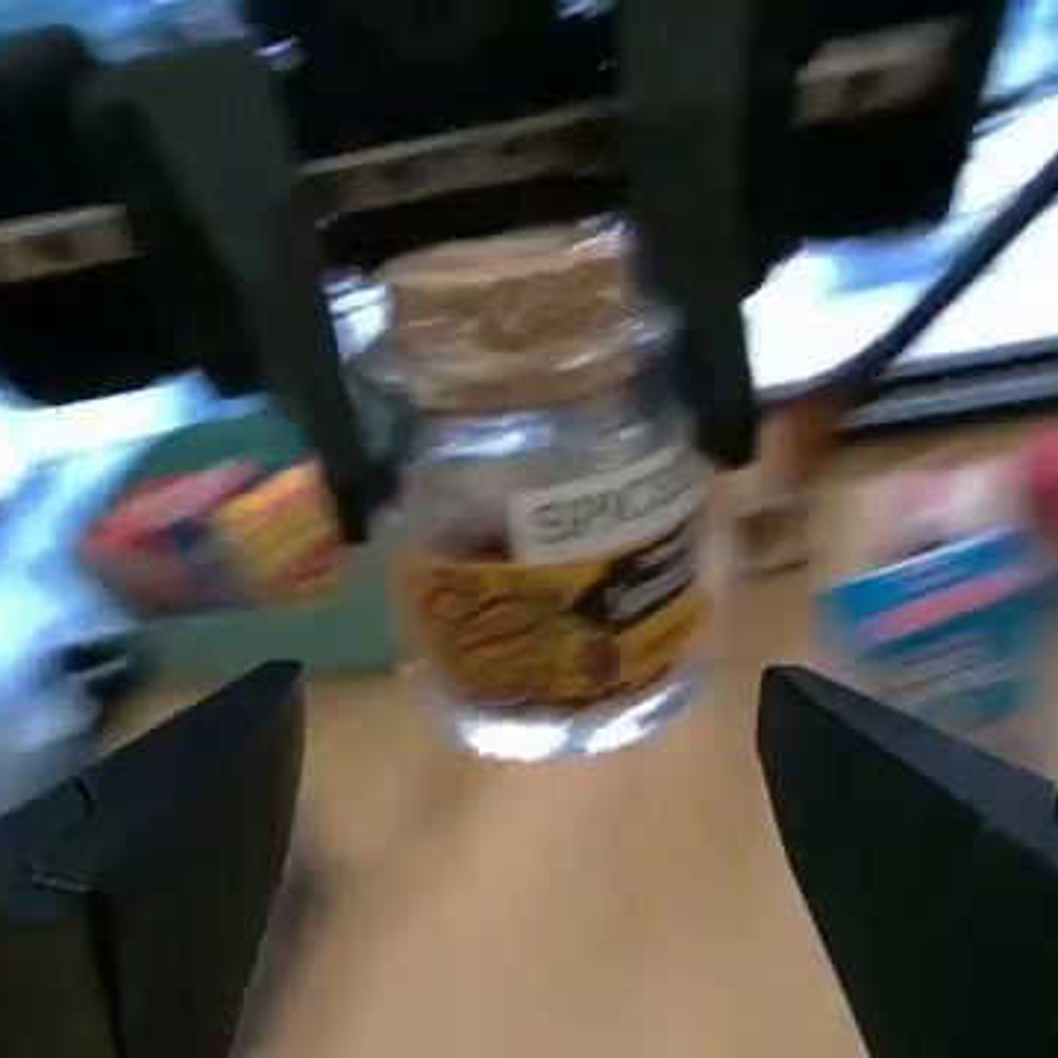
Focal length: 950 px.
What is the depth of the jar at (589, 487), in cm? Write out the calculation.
Physical size ≈ 3.7 cm
Edges: (396, 512), (708, 473)
Apparent size = sqrt((708 - 396)^2 + (512 - 473)^2) = 314 px
Distance = focal length * physical size / apparent size = 950 * 3.7 / 314 = 11.2 cm
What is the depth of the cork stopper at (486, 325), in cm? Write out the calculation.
Physical size ≈ 2.9 cm
Edges: (389, 342), (638, 300)
Apparent size = sqrt((638 - 389)^2 + (342 - 300)^2) = 253 px
Distance = focal length * physical size / apparent size = 950 * 2.9 / 253 = 10.9 cm
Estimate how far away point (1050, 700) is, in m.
0.460
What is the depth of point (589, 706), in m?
0.117
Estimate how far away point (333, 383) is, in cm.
11.8
